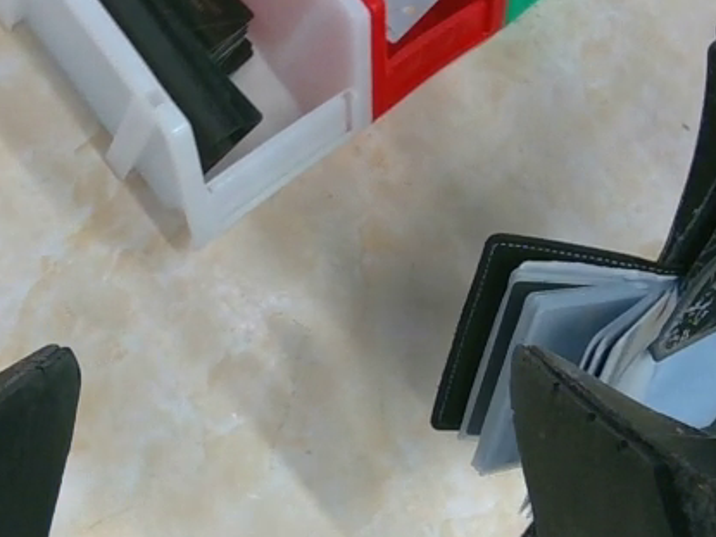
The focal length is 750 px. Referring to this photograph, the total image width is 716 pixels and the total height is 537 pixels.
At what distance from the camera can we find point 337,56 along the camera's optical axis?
365mm

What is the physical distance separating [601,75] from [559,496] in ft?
1.513

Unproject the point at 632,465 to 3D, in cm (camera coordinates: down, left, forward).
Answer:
(2.5, -3.5, 9.8)

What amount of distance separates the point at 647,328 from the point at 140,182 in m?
0.236

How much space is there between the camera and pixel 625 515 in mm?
101

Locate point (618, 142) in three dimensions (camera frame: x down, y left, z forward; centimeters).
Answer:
(-8.6, -17.6, 52.3)

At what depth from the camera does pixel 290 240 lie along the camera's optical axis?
39.0cm

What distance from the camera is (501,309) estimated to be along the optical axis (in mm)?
302

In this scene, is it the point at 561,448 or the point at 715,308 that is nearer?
the point at 561,448

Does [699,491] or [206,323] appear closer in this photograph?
[699,491]

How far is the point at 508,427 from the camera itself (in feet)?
1.060

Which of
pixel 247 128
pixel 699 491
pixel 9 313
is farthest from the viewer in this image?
pixel 247 128

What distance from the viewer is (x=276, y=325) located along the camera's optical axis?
37.6 centimetres

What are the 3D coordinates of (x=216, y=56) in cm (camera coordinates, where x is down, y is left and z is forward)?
(-10.8, 7.2, 37.4)

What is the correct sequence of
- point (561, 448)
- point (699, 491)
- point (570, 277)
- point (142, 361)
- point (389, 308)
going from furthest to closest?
1. point (389, 308)
2. point (142, 361)
3. point (570, 277)
4. point (561, 448)
5. point (699, 491)

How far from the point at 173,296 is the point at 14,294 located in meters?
0.072

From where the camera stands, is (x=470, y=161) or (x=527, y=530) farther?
(x=470, y=161)

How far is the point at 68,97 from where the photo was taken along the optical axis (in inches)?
13.85

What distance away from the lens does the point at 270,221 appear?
0.387m

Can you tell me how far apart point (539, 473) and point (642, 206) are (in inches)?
16.62

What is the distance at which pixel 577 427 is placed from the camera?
11.7 centimetres

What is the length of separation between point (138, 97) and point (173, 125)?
0.017 meters

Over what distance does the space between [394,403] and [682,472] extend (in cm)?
31.3
